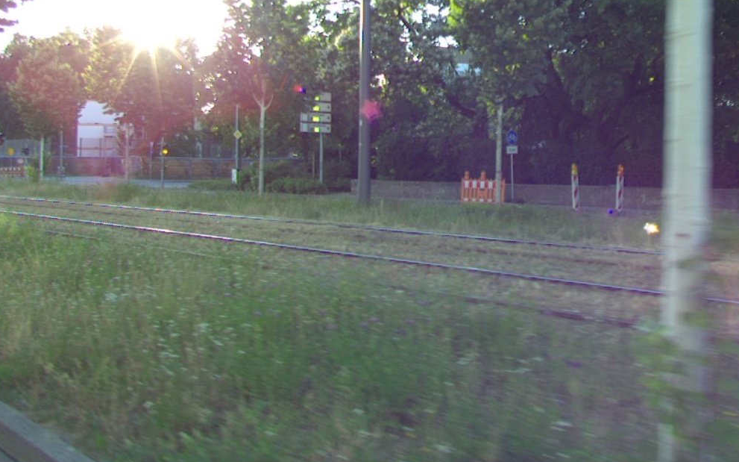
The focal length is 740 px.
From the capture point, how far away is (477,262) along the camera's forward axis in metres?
9.82

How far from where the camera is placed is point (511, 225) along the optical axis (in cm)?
1520

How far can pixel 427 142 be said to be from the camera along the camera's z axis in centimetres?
3700

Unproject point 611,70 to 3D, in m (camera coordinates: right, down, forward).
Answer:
(8.74, -5.59, 25.74)

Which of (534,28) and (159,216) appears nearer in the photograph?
(534,28)

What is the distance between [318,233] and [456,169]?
21.2m

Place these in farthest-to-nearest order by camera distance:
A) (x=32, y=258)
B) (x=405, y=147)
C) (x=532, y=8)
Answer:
(x=405, y=147), (x=532, y=8), (x=32, y=258)

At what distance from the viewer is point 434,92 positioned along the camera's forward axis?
135ft

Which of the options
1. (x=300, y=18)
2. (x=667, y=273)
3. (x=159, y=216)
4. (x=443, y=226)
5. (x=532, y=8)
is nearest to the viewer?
(x=667, y=273)

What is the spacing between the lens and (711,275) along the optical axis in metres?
8.19

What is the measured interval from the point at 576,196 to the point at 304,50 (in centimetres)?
1170

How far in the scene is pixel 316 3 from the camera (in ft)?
163

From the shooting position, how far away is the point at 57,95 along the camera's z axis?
128 feet

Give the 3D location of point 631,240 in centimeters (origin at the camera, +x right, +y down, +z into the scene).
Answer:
(447, 18, 1238)

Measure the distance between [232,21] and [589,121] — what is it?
59.4 ft

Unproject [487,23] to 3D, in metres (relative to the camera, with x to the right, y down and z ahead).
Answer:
(2.66, -4.53, 16.25)

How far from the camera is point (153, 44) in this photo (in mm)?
32263

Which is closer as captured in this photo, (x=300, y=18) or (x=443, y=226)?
(x=443, y=226)

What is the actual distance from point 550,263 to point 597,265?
2.08ft

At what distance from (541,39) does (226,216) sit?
349 inches

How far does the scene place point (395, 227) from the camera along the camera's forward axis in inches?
616

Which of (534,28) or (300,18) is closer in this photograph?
(534,28)

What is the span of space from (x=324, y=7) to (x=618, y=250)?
39743mm
